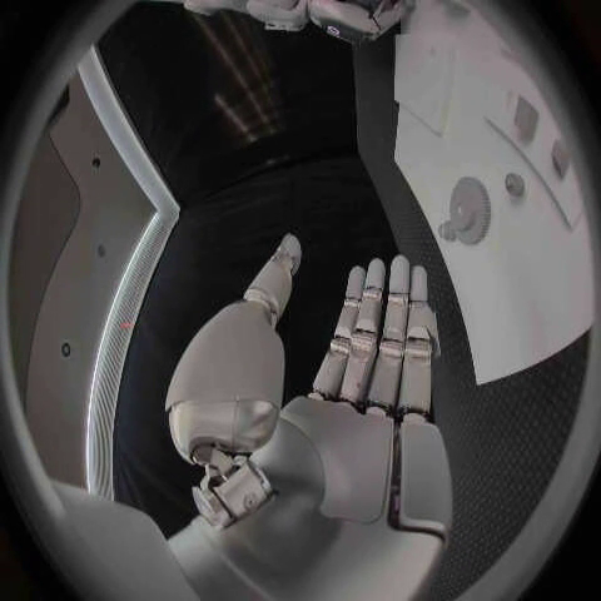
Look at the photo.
Input: Camera distance of pixel (233, 274)?
Output: 1.13 m
Input: Which is nearer to the camera, would you say: pixel (301, 217) or pixel (173, 189)?
Output: pixel (301, 217)
Input: I want to know how far pixel (204, 257) is from the camera.
Output: 1.27 m
Input: Which one is less deep in the scene, pixel (246, 137) or pixel (210, 177)?
Output: pixel (246, 137)
Input: Pixel (205, 190) — depth?
Output: 1.55 m
